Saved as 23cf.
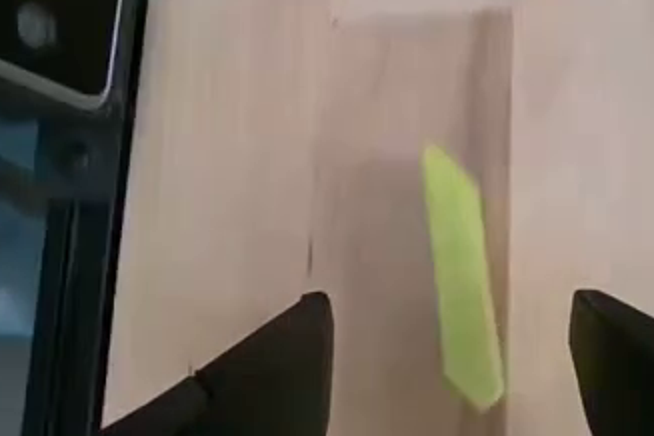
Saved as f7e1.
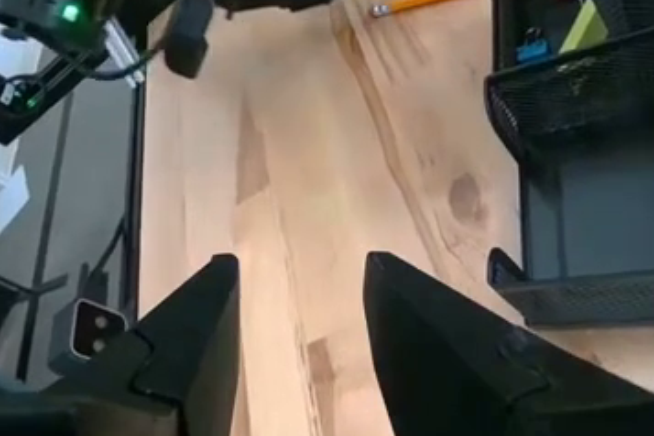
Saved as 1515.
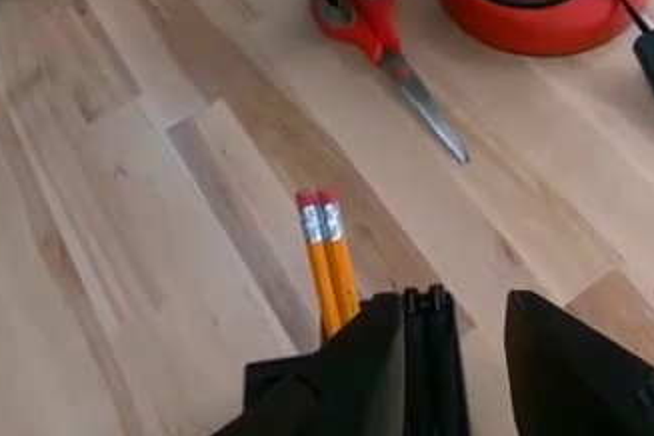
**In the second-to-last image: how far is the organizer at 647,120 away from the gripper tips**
~23cm

